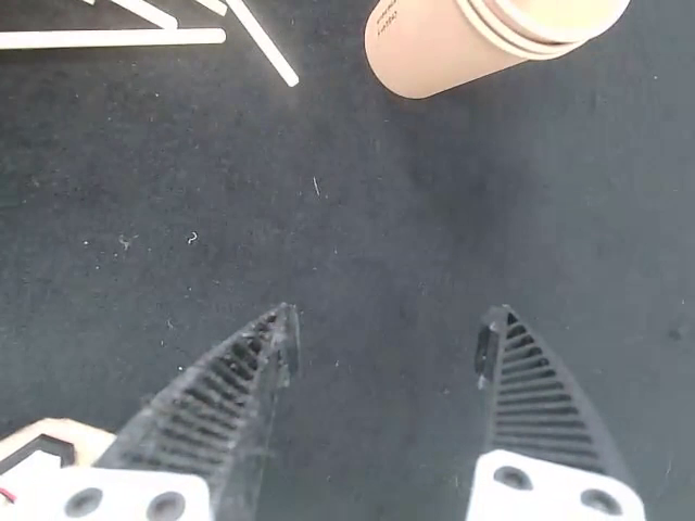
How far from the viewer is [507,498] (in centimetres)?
7.3

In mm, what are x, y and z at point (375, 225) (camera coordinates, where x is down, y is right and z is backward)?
(-15, 16, -244)

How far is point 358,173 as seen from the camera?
24.0 cm

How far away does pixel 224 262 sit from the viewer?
0.722 feet

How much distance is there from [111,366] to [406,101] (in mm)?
183

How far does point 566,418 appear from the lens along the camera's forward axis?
0.09m

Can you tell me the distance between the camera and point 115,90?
0.20 metres

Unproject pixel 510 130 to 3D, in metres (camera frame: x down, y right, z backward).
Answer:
(-0.068, 0.092, -0.269)

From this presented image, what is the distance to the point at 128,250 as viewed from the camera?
0.679ft

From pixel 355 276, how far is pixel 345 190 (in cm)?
4.2

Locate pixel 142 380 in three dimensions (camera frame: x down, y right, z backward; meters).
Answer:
(0.053, -0.084, -0.209)

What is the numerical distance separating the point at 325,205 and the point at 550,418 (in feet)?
0.53

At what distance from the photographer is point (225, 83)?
21.9 cm

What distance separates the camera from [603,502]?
75 mm

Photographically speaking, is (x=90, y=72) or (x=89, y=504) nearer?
(x=89, y=504)

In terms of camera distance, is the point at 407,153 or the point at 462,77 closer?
the point at 462,77

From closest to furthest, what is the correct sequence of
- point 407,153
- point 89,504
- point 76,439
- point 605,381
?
point 89,504 → point 76,439 → point 407,153 → point 605,381

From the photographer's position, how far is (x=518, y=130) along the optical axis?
10.67 inches

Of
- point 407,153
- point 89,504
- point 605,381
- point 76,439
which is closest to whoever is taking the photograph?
point 89,504

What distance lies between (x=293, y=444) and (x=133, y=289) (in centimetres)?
10.2

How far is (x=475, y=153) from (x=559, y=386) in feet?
0.61

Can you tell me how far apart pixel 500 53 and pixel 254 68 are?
0.11 meters
